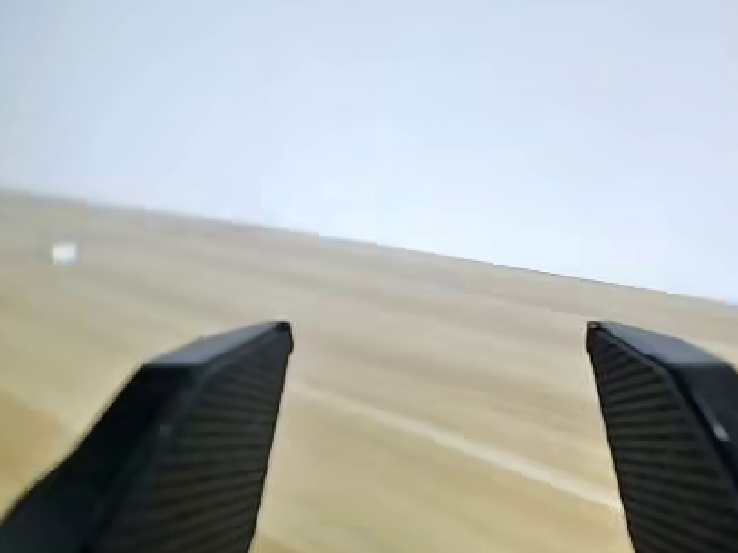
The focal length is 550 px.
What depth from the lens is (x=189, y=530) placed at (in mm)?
66

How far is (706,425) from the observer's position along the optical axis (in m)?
0.06

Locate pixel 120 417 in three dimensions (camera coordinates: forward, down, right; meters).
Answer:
(0.064, 0.016, -0.029)

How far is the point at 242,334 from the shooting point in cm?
9.0

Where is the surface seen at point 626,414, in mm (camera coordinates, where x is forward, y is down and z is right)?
(83, 21, 39)

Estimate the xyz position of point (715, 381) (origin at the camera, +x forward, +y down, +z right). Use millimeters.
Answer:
(66, 13, 42)

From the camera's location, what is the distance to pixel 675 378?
6.8 cm

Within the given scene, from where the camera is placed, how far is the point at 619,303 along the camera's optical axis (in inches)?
20.74

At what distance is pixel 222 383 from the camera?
2.93 inches

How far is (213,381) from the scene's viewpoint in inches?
2.81

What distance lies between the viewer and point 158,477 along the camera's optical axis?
61mm

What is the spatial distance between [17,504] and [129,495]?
0.01m

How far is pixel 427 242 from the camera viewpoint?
65.8 cm

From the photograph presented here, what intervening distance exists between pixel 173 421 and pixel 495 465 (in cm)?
28.2
